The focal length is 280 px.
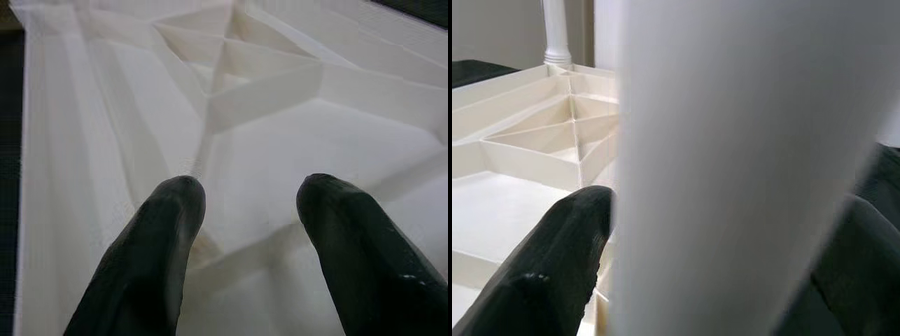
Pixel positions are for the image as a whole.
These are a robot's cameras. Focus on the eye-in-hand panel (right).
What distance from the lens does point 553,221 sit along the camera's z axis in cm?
6.9

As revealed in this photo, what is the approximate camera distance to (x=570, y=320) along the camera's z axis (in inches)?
2.52

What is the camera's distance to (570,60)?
1.703ft

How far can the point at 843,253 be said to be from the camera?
0.072 metres

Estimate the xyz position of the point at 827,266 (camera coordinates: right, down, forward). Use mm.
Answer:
(41, 28, 76)

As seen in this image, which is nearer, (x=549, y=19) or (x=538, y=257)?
(x=538, y=257)

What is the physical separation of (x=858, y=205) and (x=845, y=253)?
1.3cm

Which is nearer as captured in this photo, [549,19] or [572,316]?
[572,316]

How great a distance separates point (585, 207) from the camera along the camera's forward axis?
0.075 meters

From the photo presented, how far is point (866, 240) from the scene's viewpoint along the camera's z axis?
0.223 feet

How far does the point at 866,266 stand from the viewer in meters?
0.067

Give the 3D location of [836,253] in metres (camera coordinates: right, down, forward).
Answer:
(0.042, 0.023, 0.074)

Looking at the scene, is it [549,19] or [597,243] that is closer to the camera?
[597,243]

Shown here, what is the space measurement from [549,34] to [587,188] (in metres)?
0.487

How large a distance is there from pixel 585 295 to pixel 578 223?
0.064 feet

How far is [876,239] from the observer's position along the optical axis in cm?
6.6

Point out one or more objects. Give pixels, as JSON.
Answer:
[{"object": "leg", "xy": [731, 141]}]
